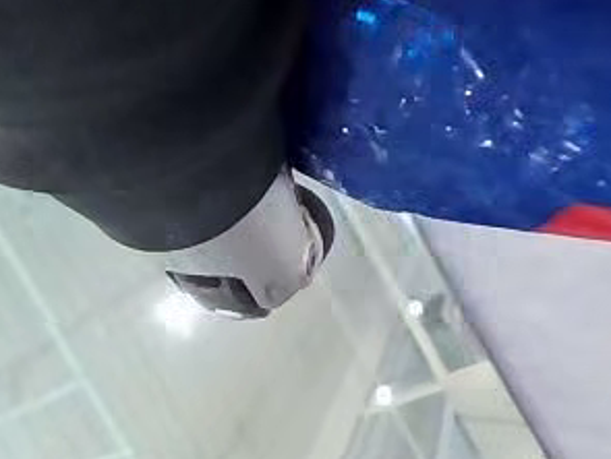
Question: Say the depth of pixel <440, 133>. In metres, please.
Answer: 0.077

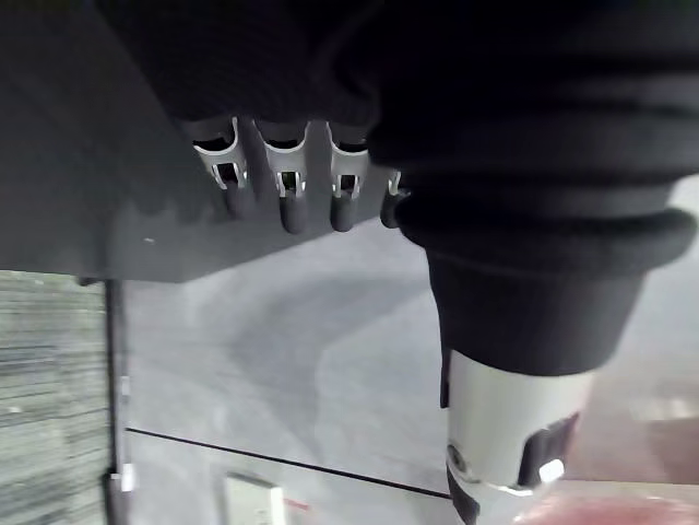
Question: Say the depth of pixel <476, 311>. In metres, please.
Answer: 0.069

